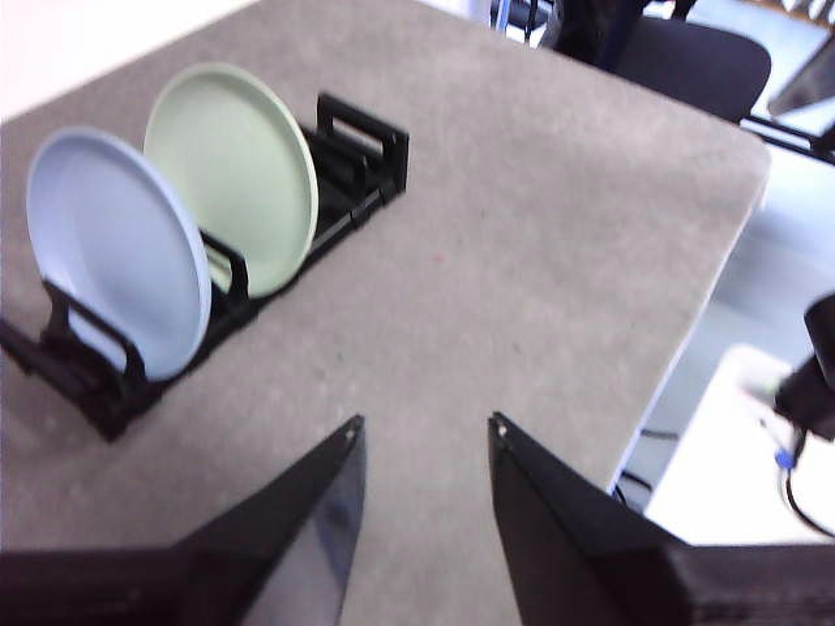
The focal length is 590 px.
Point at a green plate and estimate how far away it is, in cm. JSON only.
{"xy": [234, 175], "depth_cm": 53.1}
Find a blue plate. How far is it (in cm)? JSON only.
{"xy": [120, 251], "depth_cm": 47.7}
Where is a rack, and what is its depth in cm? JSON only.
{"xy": [342, 170], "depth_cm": 63.7}
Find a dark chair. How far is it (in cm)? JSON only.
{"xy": [677, 59], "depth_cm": 145.5}
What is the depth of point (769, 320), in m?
1.574
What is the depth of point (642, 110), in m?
0.814
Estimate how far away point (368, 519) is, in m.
0.448
